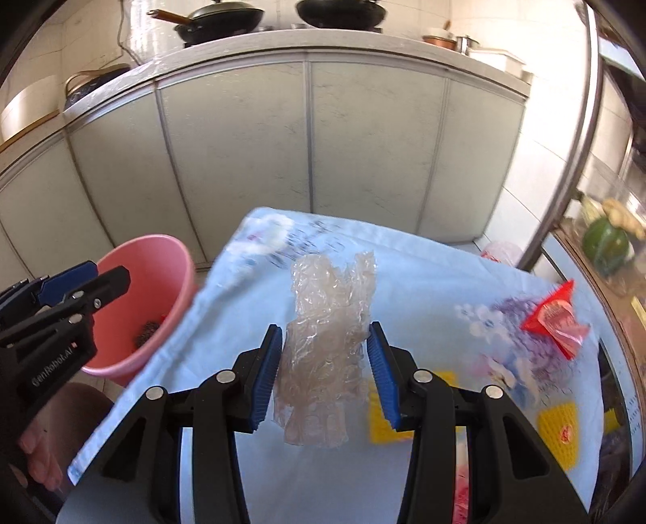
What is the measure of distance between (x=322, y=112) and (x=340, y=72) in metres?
0.121

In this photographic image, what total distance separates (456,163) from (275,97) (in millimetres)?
599

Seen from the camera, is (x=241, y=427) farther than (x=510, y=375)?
No

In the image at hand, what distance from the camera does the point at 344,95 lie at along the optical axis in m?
0.521

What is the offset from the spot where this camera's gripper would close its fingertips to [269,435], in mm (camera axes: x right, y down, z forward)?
(-42, 93, 24)

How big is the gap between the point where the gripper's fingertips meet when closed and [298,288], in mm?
28

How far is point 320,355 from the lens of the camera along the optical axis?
0.344 ft

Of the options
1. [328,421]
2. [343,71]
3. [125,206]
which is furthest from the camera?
[125,206]

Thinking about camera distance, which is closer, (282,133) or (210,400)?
(210,400)

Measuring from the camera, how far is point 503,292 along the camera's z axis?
23.2cm

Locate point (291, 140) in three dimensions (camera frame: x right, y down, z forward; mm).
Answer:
(-84, -330, 595)

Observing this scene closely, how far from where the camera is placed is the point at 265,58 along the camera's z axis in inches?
16.62

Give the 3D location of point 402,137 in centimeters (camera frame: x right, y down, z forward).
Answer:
(22.7, -37.0, 62.2)

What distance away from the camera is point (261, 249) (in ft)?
0.910

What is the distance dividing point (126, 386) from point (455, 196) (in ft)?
3.277

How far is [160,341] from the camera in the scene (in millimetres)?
191

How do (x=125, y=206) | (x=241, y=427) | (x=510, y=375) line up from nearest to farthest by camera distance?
(x=241, y=427) → (x=510, y=375) → (x=125, y=206)

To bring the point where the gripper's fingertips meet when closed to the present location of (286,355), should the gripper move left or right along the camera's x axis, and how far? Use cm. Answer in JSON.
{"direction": "left", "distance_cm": 1.8}

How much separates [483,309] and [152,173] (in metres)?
0.821

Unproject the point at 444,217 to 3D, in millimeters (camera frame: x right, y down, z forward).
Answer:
(463, -187, 863)

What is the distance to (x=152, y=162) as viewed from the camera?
0.541 metres

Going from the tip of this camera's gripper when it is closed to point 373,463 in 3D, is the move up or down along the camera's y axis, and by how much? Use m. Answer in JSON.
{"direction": "down", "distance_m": 0.111}

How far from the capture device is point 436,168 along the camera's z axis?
706mm

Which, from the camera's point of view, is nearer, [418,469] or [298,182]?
[418,469]

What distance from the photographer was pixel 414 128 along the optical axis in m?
0.602

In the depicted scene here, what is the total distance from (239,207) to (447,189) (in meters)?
0.703

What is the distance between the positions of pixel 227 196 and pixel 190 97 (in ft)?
1.043
